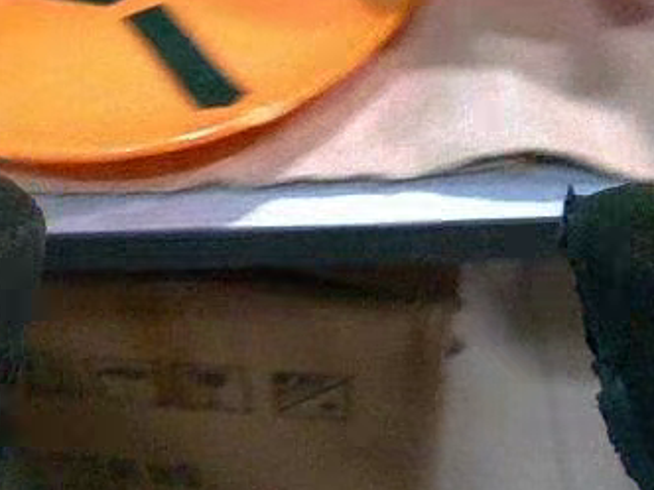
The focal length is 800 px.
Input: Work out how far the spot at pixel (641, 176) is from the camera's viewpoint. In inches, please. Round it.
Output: 9 in
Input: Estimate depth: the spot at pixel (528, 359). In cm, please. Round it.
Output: 95 cm
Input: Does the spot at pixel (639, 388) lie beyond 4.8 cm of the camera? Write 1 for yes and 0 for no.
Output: 1
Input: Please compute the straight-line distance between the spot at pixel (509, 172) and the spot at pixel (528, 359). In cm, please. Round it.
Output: 74 cm
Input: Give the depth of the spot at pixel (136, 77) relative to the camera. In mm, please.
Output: 277 mm
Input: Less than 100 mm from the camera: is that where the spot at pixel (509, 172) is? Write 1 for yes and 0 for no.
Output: 0
